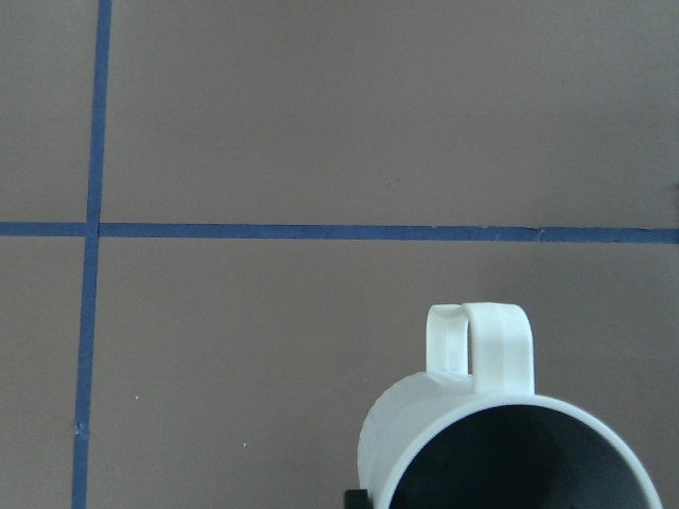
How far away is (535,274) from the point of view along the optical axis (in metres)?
0.326

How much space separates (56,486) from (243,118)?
10.97 inches

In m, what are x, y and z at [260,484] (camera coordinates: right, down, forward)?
(-0.052, 0.148, 0.322)

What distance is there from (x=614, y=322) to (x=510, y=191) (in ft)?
0.357

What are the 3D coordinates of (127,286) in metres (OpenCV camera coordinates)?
(-0.145, 0.020, 0.338)

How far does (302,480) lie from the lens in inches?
12.65

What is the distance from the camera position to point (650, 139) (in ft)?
1.086

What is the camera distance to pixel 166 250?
0.339m

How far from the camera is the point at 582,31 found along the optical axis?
34.0 centimetres

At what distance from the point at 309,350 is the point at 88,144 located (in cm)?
21.2

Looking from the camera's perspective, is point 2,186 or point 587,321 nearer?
point 587,321

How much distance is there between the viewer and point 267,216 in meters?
0.338

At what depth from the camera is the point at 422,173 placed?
1.101 feet

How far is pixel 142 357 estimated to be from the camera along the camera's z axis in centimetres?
33.3

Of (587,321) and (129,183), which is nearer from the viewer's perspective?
(587,321)

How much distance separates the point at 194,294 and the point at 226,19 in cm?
19.6

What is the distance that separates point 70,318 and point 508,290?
0.974 feet

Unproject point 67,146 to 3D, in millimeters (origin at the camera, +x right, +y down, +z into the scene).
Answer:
(-193, -78, 349)

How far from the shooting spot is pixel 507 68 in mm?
340

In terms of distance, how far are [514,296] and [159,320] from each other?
238 mm

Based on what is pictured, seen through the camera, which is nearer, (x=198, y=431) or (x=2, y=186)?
(x=198, y=431)
